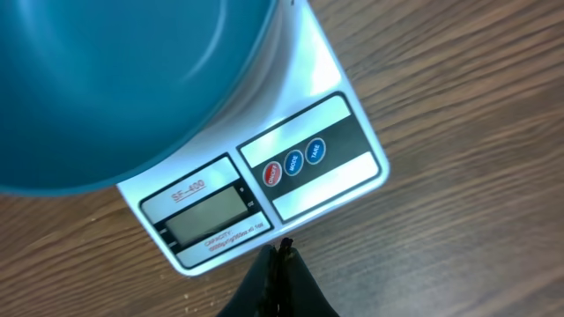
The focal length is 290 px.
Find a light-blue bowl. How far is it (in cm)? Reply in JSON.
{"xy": [115, 79], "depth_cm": 14.9}
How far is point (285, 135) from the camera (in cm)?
16.2
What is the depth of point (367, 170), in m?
0.165
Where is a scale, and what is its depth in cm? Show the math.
Position in the image: (310, 167)
Edge pixels: (126, 199), (349, 83)
Size in the image = √((349 − 126)² + (199 − 83)²) = 251 px
Physical size ≈ 15.0 cm
Depth = focal length × physical size ÷ size in the image = 290 × 15.0 ÷ 251 = 17.3 cm
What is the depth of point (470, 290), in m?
0.186
